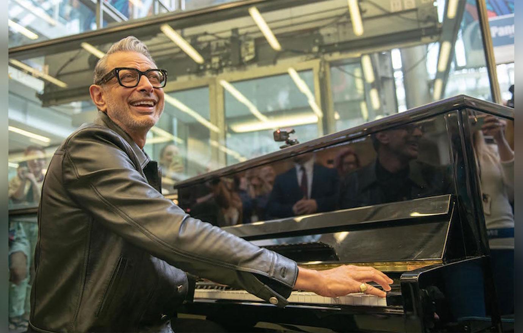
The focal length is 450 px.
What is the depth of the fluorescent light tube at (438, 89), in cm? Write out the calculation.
Opposite edges: (438, 78), (436, 100)
Real size ≈ 19.8 cm
Size in the image = √((438 - 436)² + (100 - 78)²) = 22 px
Depth = focal length × real size / size in the image = 450 × 19.8 / 22 = 405.0 cm
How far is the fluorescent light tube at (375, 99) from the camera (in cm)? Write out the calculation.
Opposite edges: (372, 88), (376, 110)
Real size ≈ 21.3 cm
Size in the image = √((376 - 372)² + (110 - 88)²) = 22 px
Depth = focal length × real size / size in the image = 450 × 21.3 / 22 = 435.7 cm
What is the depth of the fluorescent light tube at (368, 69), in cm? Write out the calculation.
Opposite edges: (364, 54), (371, 83)
Real size ≈ 28.2 cm
Size in the image = √((371 - 364)² + (83 - 54)²) = 30 px
Depth = focal length × real size / size in the image = 450 × 28.2 / 30 = 423.0 cm
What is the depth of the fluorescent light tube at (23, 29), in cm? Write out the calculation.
Opposite edges: (8, 22), (37, 38)
Real size ≈ 36.2 cm
Size in the image = √((37 - 8)² + (38 - 22)²) = 33 px
Depth = focal length × real size / size in the image = 450 × 36.2 / 33 = 493.6 cm
